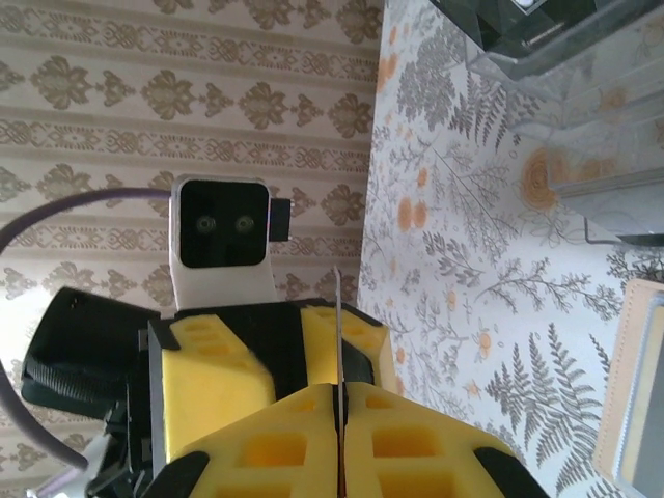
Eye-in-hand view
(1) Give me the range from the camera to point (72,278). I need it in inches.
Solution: 23.2 in, roughly.
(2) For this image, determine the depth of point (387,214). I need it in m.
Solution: Around 0.520 m.
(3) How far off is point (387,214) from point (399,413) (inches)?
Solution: I'd say 17.9 in.
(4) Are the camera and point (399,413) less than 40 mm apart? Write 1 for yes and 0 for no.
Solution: 0
